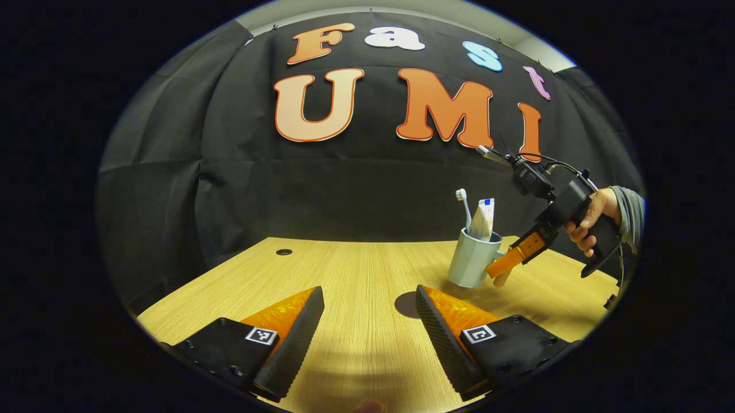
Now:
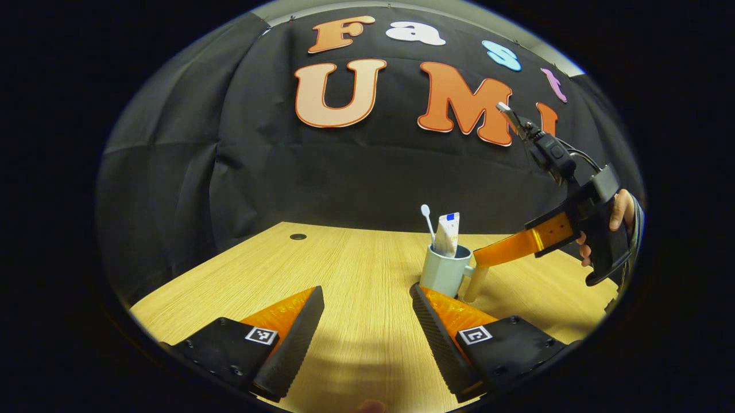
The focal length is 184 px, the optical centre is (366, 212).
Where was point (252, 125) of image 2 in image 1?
[235, 141]
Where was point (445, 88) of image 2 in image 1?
[424, 94]
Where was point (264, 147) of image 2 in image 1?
[246, 163]
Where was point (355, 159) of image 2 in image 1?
[336, 173]
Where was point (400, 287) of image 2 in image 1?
[385, 298]
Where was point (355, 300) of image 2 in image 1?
[339, 314]
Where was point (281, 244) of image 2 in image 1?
[267, 260]
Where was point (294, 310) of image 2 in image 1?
on the gripper
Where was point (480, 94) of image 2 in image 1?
[460, 99]
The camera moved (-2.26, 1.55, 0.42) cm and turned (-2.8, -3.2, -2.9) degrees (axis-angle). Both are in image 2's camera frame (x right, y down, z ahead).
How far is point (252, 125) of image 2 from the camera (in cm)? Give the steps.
Same point in image 1: (235, 141)
Lens distortion: too large to triangulate
Estimated depth ≈ 50.7 cm
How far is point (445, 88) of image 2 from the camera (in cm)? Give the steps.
Same point in image 1: (424, 94)
Lens distortion: too large to triangulate
Estimated depth ≈ 44.8 cm
